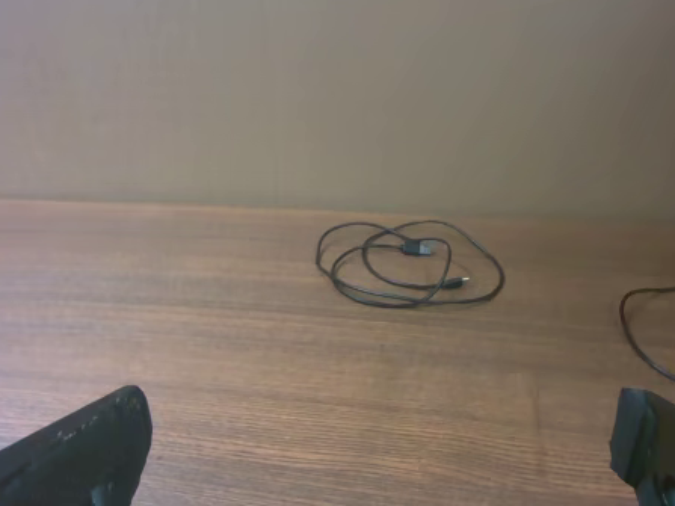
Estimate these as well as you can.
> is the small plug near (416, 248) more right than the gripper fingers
Yes.
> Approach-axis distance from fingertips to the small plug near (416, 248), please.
Still 415 mm.
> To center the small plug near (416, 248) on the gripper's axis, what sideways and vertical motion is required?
It's 26 mm to the right and 170 mm down in the gripper's frame.
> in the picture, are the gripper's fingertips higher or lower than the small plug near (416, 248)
The gripper's fingertips are lower in the picture.
